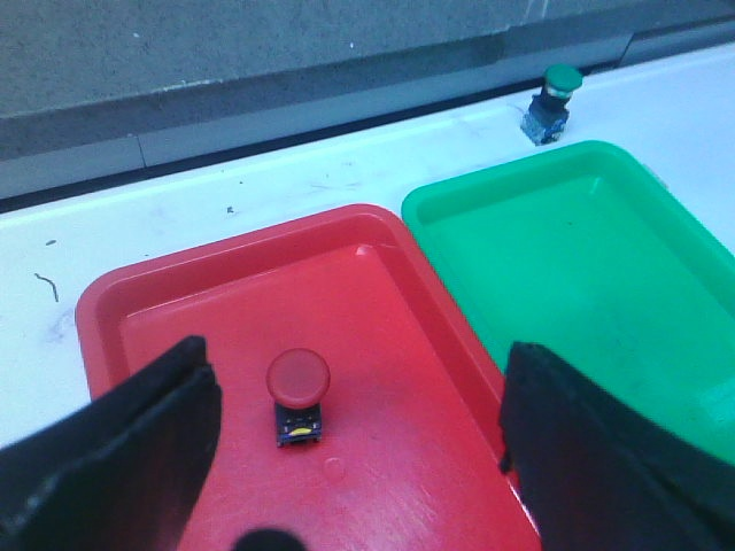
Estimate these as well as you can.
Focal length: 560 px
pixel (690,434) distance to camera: 41.3 centimeters
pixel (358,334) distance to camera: 44.5 centimeters
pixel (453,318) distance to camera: 43.1 centimeters
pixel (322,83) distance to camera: 52.2 centimeters
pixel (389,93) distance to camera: 57.6 centimeters
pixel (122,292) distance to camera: 42.4 centimeters
